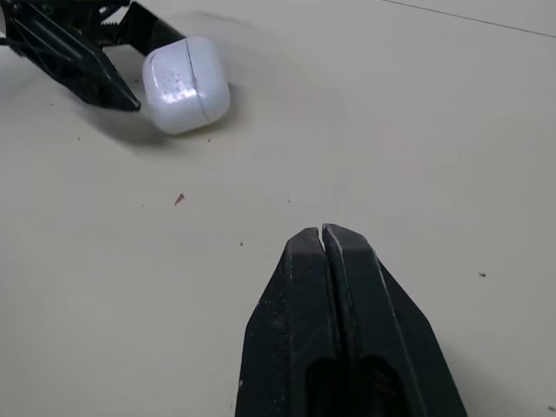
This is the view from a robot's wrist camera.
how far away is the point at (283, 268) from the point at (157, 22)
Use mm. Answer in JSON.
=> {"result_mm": 231}
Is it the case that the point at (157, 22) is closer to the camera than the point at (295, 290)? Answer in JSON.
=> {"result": false}
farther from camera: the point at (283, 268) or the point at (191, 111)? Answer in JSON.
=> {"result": "point at (191, 111)"}
